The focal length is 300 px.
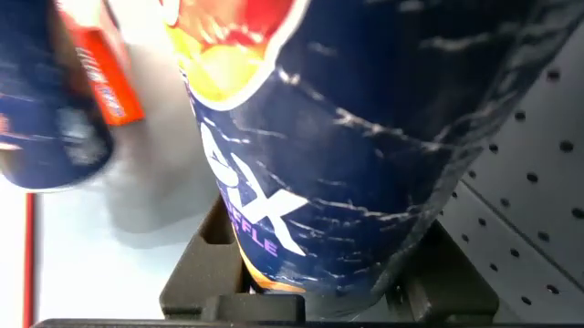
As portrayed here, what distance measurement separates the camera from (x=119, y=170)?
0.302m

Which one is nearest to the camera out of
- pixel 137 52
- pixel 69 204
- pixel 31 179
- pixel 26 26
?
pixel 26 26

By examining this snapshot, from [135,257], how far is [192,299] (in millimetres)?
211

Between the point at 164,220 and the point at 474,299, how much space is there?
252 mm

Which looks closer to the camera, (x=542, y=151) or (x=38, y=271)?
(x=542, y=151)

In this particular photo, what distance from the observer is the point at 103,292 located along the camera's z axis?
22.7cm

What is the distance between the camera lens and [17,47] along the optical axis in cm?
12.8

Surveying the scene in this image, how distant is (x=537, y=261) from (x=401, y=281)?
0.605 feet

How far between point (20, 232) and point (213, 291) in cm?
28.2

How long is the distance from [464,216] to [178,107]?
324 mm

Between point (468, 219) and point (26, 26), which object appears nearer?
point (26, 26)

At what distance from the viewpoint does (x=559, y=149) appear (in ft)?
0.539

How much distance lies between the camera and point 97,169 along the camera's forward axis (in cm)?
18.6

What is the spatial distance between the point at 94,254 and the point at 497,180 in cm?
31.4

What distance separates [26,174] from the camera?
0.539 ft

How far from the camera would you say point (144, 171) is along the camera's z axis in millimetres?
301

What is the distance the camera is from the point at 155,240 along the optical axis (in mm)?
254

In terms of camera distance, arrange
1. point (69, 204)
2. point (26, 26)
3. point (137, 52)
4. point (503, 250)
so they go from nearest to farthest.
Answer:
point (26, 26)
point (503, 250)
point (69, 204)
point (137, 52)

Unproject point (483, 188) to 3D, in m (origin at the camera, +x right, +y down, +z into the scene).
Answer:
(0.137, 0.018, 0.215)

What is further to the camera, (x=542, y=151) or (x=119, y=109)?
(x=119, y=109)

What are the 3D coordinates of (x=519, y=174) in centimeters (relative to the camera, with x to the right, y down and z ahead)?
(14.3, 0.7, 18.8)

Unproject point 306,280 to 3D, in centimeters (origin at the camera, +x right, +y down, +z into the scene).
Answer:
(0.3, 2.7, 6.9)

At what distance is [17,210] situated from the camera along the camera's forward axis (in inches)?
10.46
